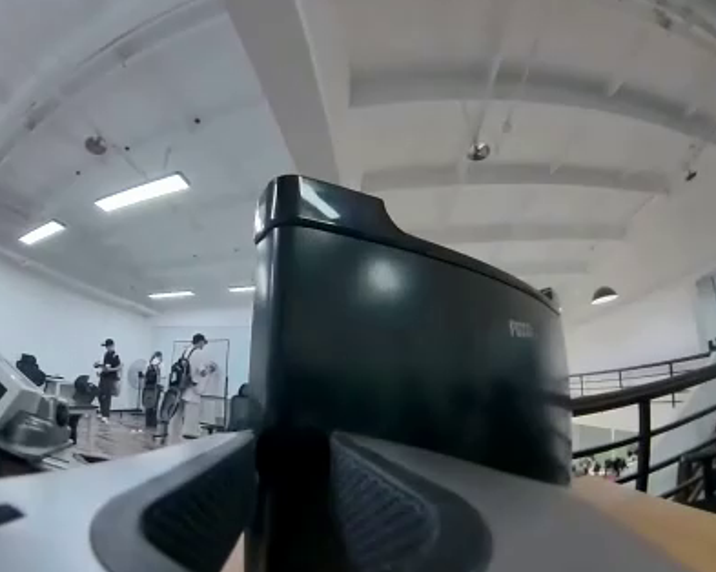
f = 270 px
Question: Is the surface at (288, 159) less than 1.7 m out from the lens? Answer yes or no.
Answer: no

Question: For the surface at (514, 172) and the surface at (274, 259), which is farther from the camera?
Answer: surface at (514, 172)

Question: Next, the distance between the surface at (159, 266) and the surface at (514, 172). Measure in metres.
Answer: 7.25

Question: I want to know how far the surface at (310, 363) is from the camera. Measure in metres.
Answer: 0.11

